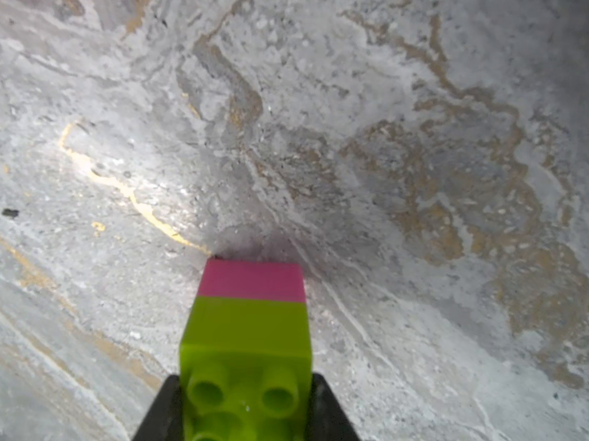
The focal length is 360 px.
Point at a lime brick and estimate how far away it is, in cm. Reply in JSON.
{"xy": [244, 349], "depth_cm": 8.3}
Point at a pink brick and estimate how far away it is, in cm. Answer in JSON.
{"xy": [247, 280], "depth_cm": 10.6}
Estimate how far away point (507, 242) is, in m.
0.110
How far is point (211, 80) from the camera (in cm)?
10.0
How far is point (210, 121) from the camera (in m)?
0.104
